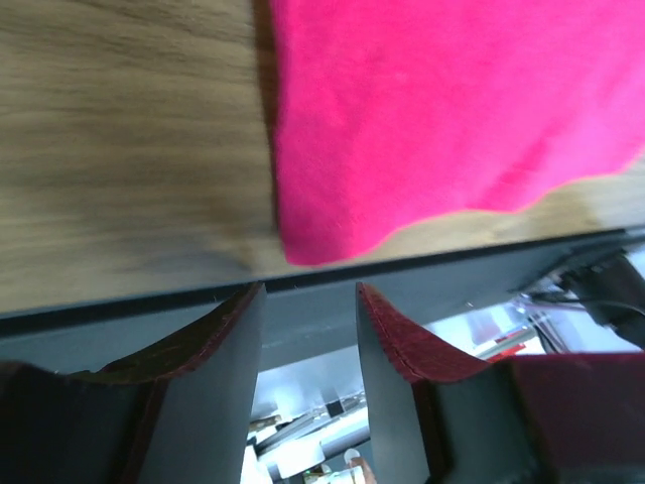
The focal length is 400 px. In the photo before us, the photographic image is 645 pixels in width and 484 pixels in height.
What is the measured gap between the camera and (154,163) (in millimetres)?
83

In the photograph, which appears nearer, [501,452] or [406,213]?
[501,452]

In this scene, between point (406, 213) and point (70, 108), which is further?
point (406, 213)

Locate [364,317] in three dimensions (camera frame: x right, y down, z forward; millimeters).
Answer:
(12, 21, 117)

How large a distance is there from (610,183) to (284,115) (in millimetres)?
219

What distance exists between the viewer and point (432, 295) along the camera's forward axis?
0.294 meters

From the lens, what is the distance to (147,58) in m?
0.063

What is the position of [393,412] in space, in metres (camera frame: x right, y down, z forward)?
(0.012, 0.030, 0.071)

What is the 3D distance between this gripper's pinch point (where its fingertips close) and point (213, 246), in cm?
4.4

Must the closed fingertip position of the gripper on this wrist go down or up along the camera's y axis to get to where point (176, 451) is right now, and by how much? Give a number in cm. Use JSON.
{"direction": "down", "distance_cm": 1.7}

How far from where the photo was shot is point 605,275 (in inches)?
15.47

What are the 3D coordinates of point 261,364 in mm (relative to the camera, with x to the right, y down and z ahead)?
(-44, 80, 269)

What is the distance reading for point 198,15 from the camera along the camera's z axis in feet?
0.199

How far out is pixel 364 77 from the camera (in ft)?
0.272

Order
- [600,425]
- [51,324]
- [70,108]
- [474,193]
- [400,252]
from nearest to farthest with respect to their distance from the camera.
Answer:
[600,425], [70,108], [51,324], [474,193], [400,252]

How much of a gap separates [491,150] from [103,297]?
5.28 inches

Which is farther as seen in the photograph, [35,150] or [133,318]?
[133,318]

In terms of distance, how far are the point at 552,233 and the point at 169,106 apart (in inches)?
10.78

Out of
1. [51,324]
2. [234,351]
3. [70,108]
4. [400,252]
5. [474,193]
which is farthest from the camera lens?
[400,252]

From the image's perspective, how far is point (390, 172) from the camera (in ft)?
0.388

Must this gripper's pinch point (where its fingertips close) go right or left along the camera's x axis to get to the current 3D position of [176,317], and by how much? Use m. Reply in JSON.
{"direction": "left", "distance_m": 0.054}

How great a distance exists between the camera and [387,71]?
0.084 metres

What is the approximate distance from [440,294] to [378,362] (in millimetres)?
225

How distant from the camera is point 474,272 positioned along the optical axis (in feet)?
0.923

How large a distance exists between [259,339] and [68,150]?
84 mm

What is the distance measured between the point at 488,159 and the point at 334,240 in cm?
6.0

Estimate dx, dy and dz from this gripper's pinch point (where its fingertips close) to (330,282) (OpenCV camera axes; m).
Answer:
(0.008, 0.001, 0.043)
